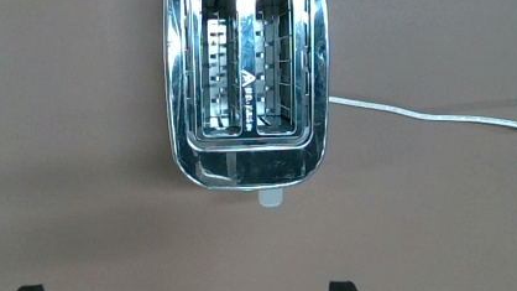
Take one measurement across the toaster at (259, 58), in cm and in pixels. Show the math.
Real size ≈ 15.4 cm
Endpoints: (165, 60), (327, 57)
Size in pixels = sqrt((327 - 165)^2 + (60 - 57)^2) = 162 px
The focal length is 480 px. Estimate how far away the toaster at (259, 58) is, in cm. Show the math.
Depth = focal length * real size / size in pixels = 480 * 15.4 / 162 = 45.6 cm
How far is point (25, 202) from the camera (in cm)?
64.4
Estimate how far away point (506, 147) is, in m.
0.654
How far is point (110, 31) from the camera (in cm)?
62.2
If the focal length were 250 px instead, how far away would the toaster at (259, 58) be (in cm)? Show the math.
Depth = focal length * real size / size in pixels = 250 * 15.4 / 162 = 23.8 cm
